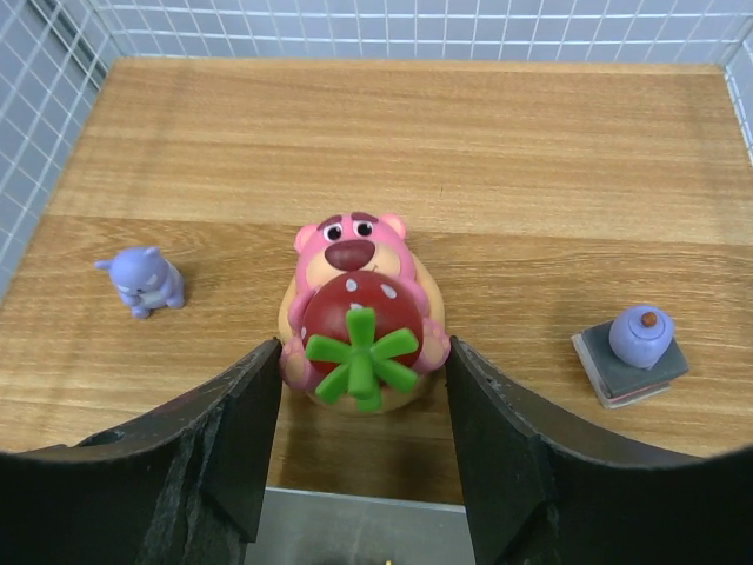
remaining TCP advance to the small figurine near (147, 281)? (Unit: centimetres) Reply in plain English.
The forward distance from the fingertips along the tool axis to the small figurine near (147, 281) is 2.0 centimetres.
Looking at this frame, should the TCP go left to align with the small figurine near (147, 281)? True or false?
true
